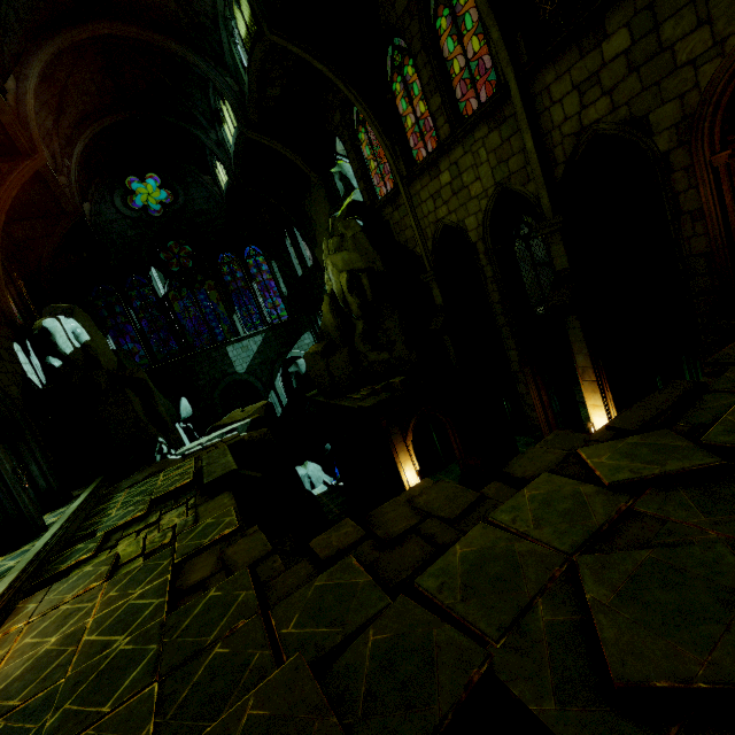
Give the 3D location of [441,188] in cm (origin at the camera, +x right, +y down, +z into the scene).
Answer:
(277, -669, 1377)

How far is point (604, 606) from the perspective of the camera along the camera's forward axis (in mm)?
2797

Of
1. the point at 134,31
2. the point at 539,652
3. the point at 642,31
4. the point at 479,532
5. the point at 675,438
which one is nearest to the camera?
the point at 539,652

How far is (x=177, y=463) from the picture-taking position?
1425cm

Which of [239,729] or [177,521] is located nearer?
[239,729]

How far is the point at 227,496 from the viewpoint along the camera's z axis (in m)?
8.67

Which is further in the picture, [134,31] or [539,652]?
[134,31]

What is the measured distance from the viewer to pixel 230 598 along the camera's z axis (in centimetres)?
468

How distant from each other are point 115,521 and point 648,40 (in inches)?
639

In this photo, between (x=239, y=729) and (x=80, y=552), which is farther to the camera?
(x=80, y=552)

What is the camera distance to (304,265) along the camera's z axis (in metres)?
28.5

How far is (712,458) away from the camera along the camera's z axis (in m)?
3.92

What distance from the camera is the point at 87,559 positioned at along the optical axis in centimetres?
780

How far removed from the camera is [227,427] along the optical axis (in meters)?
16.7

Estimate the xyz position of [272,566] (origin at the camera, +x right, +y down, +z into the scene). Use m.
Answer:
(-1.37, 2.88, 5.32)

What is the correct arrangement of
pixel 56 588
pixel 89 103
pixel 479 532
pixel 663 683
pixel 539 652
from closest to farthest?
pixel 663 683 → pixel 539 652 → pixel 479 532 → pixel 56 588 → pixel 89 103

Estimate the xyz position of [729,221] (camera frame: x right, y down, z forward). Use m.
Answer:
(7.60, -3.07, 7.71)

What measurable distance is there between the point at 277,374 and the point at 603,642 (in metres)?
29.3

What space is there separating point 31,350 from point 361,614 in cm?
1770

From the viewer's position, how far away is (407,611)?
3.54 meters

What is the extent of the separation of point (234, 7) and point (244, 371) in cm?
2120

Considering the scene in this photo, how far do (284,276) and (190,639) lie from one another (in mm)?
29173

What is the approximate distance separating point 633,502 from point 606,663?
185cm
